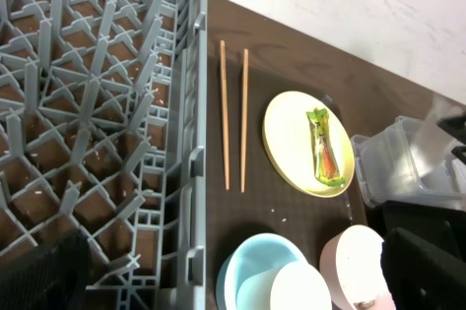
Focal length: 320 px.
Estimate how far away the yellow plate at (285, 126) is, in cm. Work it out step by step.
Real size ≈ 18.4 cm
Opposite edges: (281, 93), (333, 196)
Size in the image = √((333 − 281)² + (196 − 93)²) = 115 px
Distance = focal length × real size / size in the image = 320 × 18.4 / 115 = 51.2 cm
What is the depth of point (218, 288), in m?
0.36
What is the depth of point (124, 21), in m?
0.44
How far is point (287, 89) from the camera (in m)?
0.56
